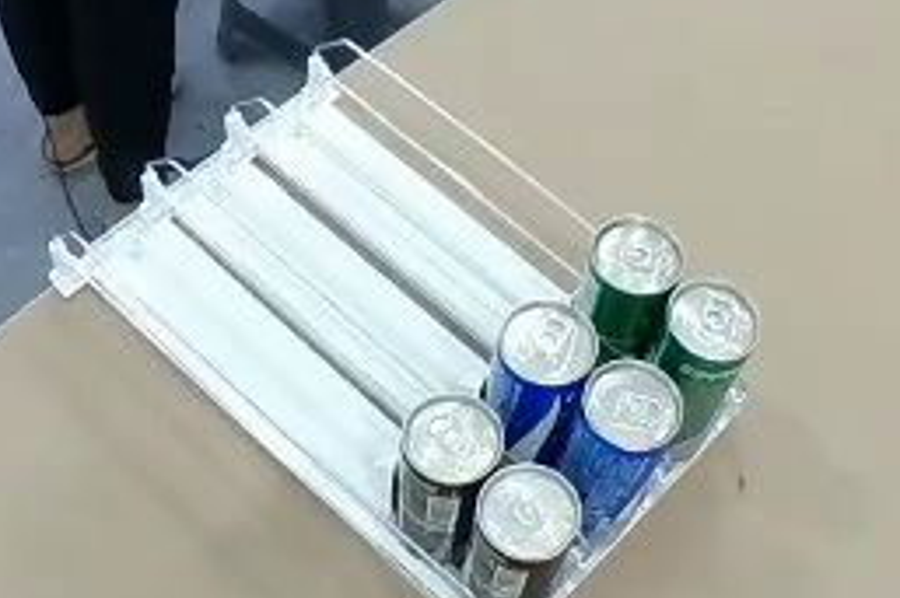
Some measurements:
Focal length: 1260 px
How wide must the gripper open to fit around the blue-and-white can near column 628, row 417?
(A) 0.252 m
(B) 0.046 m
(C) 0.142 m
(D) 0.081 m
(B) 0.046 m

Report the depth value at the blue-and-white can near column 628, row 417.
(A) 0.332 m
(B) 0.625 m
(B) 0.625 m

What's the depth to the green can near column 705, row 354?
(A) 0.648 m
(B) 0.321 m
(A) 0.648 m

